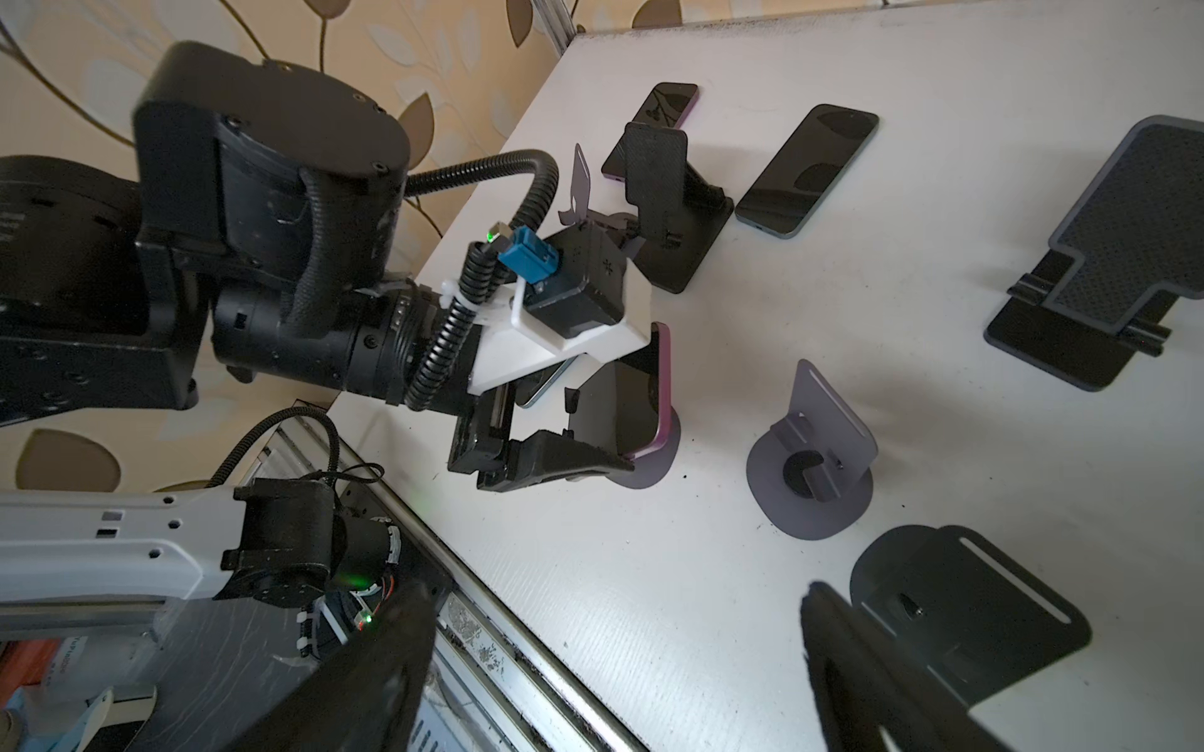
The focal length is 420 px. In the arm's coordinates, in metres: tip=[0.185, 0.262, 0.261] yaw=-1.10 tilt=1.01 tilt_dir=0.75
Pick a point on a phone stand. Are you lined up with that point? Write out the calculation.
Phone stand: at (659, 469)
Spot straight below the gripper: (757, 608)
Gap right in the image ≈ -0.068 m
Gap up in the image ≈ 0.101 m
Image right, in the arm's axes = (cos(yaw), sin(yaw)) = (cos(-1.10), sin(-1.10)) = (0.454, -0.891)
Image up, in the arm's axes = (-sin(yaw), cos(yaw)) = (0.891, 0.454)
Move = gap right * image right + gap up * image up = -0.068 * (0.454, -0.891) + 0.101 * (0.891, 0.454) = (0.059, 0.106) m
Goal = tip + move = (0.185, 0.262) + (0.059, 0.106) = (0.244, 0.368) m
Distance to move = sqrt(0.059^2 + 0.106^2) = 0.121 m
Lined up (within 0.02 m)? 0.121 >= 0.02, so no
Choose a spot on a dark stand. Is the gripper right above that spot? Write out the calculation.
Dark stand: at (964, 612)
Spot straight below the gripper: (757, 608)
Gap right in the image ≈ 0.104 m
Gap up in the image ≈ 0.000 m
Image right, in the arm's axes = (cos(yaw), sin(yaw)) = (cos(-1.10), sin(-1.10)) = (0.454, -0.891)
Image up, in the arm's axes = (-sin(yaw), cos(yaw)) = (0.891, 0.454)
Move = gap right * image right + gap up * image up = 0.104 * (0.454, -0.891) + 0.000 * (0.891, 0.454) = (0.047, -0.093) m
Goal = tip + move = (0.185, 0.262) + (0.047, -0.093) = (0.232, 0.169) m
Distance to move = sqrt(0.047^2 + (-0.093)^2) = 0.104 m
Lined up (within 0.02 m)? 0.104 >= 0.02, so no
